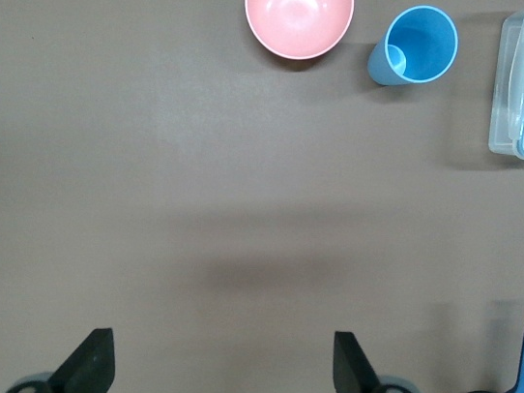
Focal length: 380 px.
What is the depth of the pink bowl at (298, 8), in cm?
47.8
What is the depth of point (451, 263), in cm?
56.8
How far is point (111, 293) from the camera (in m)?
0.56
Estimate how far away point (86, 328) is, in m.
0.57
